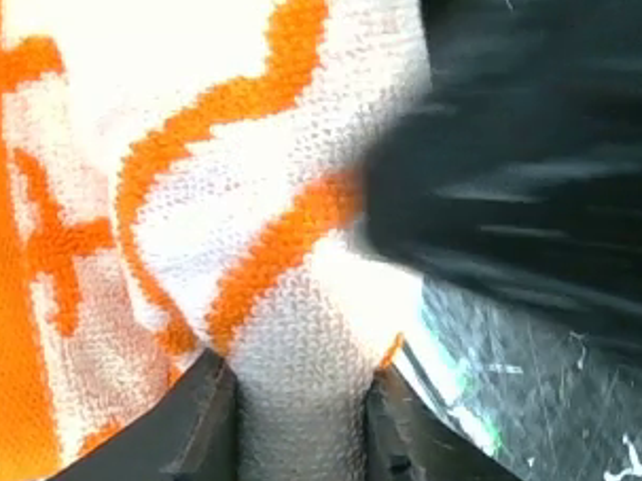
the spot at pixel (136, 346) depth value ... 14.5 centimetres
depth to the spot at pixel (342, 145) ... 10.9 centimetres
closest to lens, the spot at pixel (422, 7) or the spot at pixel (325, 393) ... The spot at pixel (325, 393)
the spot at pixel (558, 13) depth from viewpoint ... 7.0 centimetres
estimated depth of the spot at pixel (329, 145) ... 10.9 centimetres
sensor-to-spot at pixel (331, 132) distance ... 10.8 centimetres
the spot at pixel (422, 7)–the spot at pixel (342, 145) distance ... 7.5 centimetres
